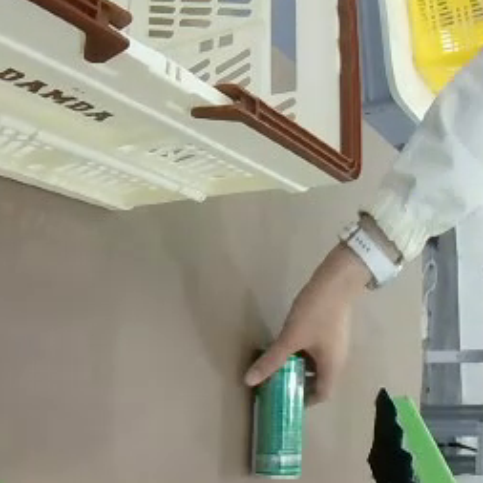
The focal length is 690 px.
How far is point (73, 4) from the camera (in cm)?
24.2
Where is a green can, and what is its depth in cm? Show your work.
Position in the image: (277, 426)
Edge pixels: (275, 478), (281, 369)
Span in the image = √((281 - 275)² + (478 - 369)²) = 109 px
Actual span ≈ 11.1 cm
Distance = focal length × actual span / span in the image = 690 × 11.1 / 109 = 70.3 cm
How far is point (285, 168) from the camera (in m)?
0.41
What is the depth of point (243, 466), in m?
0.67
